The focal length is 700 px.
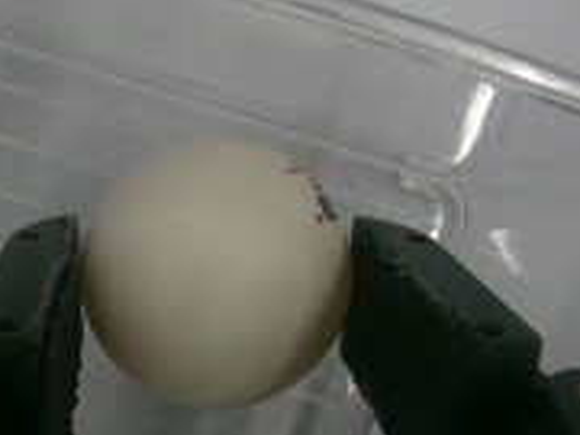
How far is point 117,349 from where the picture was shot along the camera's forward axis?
0.276 feet

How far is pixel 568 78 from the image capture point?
159mm

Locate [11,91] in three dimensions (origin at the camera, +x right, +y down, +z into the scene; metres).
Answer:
(-0.059, -0.027, 0.140)

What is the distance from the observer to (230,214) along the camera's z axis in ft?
0.27

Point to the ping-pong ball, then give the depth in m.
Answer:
[214,269], 0.079 m

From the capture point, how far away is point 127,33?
145mm

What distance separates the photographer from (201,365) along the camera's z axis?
0.08 m

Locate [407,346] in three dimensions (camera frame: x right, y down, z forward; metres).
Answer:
(0.013, 0.015, 0.083)

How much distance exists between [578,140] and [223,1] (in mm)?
80

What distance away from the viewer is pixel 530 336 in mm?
74

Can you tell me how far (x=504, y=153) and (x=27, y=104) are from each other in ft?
0.33

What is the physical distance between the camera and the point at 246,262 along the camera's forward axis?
3.14 inches

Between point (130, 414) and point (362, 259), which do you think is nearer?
point (362, 259)

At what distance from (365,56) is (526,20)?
0.03 metres

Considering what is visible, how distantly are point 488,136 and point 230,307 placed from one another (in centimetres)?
9.6

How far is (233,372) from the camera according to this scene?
3.22 inches

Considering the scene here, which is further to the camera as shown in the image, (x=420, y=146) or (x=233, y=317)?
(x=420, y=146)
